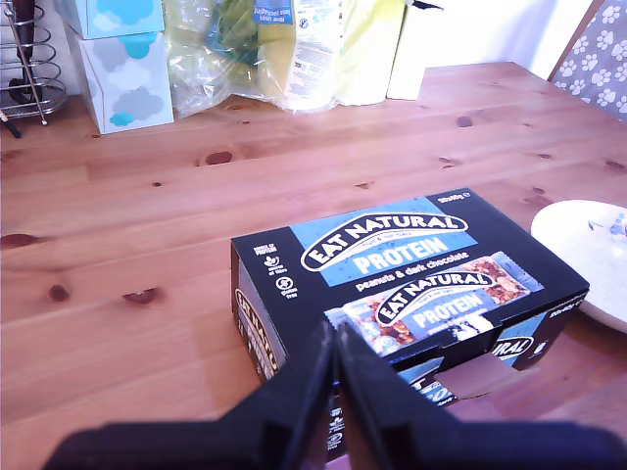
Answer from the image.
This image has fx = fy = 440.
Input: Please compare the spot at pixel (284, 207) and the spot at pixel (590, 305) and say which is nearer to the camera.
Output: the spot at pixel (590, 305)
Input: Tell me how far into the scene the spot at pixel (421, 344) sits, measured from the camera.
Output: 27.5 centimetres
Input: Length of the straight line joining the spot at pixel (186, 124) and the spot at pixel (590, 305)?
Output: 54.9 centimetres
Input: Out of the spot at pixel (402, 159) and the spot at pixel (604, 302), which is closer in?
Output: the spot at pixel (604, 302)
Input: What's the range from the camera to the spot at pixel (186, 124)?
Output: 64.5 centimetres
